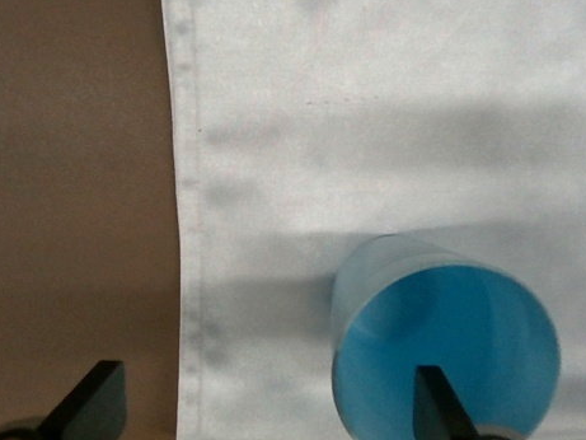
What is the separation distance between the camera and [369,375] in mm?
219

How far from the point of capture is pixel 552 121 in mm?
230

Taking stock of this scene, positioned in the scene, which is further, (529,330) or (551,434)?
(551,434)

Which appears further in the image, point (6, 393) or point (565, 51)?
point (6, 393)

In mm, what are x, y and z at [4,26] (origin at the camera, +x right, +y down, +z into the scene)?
(-130, -87, 219)

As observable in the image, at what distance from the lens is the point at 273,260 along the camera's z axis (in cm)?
23.7

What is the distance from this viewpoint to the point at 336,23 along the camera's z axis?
218mm

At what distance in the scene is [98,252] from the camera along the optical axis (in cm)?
23.8

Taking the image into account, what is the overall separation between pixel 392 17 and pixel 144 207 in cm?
14.5

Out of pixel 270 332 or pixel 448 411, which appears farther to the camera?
pixel 270 332

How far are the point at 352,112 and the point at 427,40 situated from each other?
47 millimetres

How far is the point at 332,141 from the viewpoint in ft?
0.749

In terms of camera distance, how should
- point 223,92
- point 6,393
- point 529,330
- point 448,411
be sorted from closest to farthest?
1. point 448,411
2. point 529,330
3. point 223,92
4. point 6,393

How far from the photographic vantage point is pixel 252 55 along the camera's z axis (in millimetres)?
219

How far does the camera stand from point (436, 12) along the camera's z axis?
0.718ft

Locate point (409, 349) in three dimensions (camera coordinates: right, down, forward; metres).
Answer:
(0.056, 0.062, 0.237)

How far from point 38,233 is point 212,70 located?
0.372ft

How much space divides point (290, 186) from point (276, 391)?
0.326ft

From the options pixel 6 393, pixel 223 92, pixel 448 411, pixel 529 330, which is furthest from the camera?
pixel 6 393

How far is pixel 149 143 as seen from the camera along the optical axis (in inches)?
9.04

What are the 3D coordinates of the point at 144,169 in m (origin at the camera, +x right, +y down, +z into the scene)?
(-0.070, -0.024, 0.232)

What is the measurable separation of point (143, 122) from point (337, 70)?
0.305 ft

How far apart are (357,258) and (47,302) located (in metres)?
0.151
